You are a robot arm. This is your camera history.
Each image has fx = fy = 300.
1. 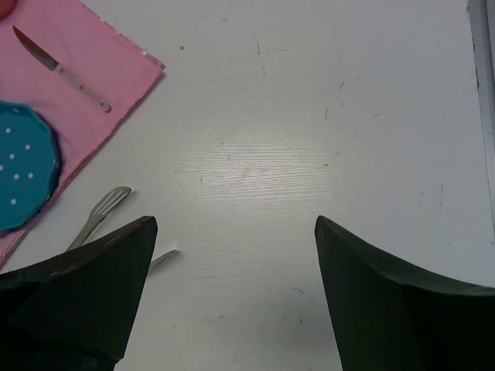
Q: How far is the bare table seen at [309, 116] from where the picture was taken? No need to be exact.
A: The picture puts the bare table seen at [309, 116] at a depth of 0.40 m.
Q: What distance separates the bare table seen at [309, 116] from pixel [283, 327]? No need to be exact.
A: The real-world distance between the bare table seen at [309, 116] and pixel [283, 327] is approximately 0.27 m.
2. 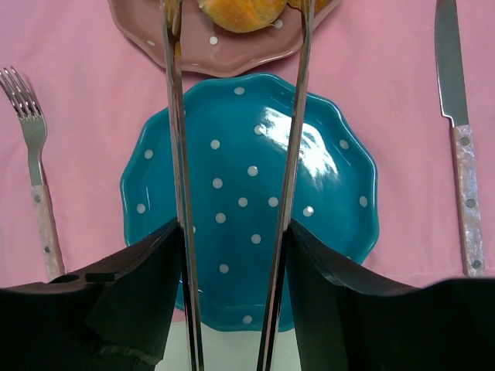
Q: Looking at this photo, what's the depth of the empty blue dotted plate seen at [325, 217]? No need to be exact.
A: The empty blue dotted plate seen at [325, 217] lies at roughly 0.23 m from the camera.
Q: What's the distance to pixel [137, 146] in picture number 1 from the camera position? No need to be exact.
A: The camera's distance to pixel [137, 146] in picture number 1 comes out to 0.43 m.
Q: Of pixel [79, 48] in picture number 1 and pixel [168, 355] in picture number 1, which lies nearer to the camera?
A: Of pixel [79, 48] in picture number 1 and pixel [168, 355] in picture number 1, the shallower in depth is pixel [168, 355] in picture number 1.
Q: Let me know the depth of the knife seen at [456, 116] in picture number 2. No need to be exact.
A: The range from the camera to the knife seen at [456, 116] in picture number 2 is 0.22 m.
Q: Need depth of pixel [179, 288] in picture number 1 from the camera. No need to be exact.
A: Looking through the camera, pixel [179, 288] in picture number 1 is about 0.40 m away.
